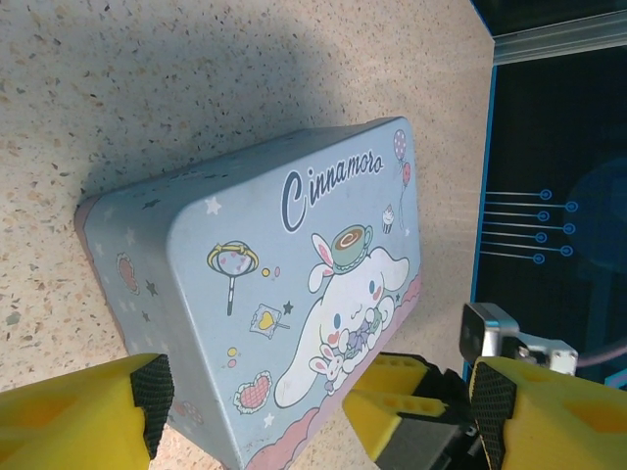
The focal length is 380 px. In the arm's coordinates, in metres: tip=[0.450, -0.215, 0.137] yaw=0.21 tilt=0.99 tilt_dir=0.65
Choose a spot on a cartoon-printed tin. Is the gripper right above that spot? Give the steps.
Cartoon-printed tin: pixel (262, 263)
Going straight down, the gripper lands at: (185, 327)
Offset right in the picture ~ 0.029 m
Offset up in the picture ~ 0.018 m
Picture right, in the arm's axes = (cos(yaw), sin(yaw)) = (cos(0.21), sin(0.21)) = (0.978, 0.208)
Picture up, in the arm's axes = (-sin(yaw), cos(yaw)) = (-0.208, 0.978)
Move = offset right * picture right + offset up * picture up = 0.029 * (0.978, 0.208) + 0.018 * (-0.208, 0.978) = (0.025, 0.024) m
Target = tip + move = (0.450, -0.215) + (0.025, 0.024) = (0.475, -0.191) m
Length of the move = sqrt(0.025**2 + 0.024**2) = 0.035 m
Lined up (within 0.02 m)? 0.035 >= 0.02, so no
